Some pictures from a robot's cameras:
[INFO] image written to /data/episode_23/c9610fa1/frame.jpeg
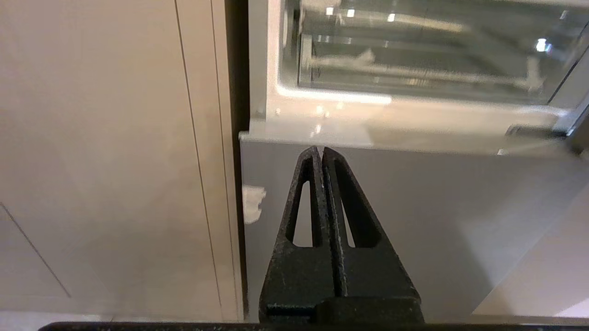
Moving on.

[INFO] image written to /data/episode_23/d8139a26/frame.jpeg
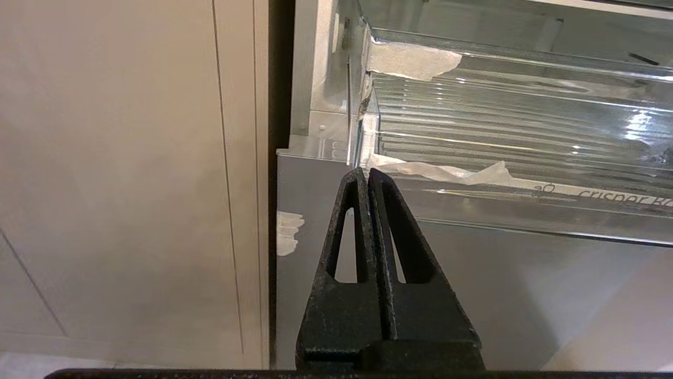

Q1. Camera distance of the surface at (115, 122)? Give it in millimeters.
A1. About 534 mm

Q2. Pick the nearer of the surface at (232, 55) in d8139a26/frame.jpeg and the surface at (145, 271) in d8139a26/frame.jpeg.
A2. The surface at (232, 55) in d8139a26/frame.jpeg

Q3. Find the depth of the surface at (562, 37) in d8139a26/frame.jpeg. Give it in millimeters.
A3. About 459 mm

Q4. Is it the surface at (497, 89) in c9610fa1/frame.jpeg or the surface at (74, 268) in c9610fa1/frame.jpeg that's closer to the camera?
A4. The surface at (497, 89) in c9610fa1/frame.jpeg

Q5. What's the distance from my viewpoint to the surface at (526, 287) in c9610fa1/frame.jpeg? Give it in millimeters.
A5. About 865 mm

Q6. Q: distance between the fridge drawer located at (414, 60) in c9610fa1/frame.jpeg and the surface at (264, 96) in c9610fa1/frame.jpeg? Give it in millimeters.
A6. About 250 mm

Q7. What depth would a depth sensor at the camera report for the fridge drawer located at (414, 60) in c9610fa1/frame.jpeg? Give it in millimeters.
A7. About 479 mm

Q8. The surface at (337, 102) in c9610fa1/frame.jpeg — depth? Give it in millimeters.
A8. About 506 mm

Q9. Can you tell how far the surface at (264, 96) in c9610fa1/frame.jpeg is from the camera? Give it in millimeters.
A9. About 494 mm

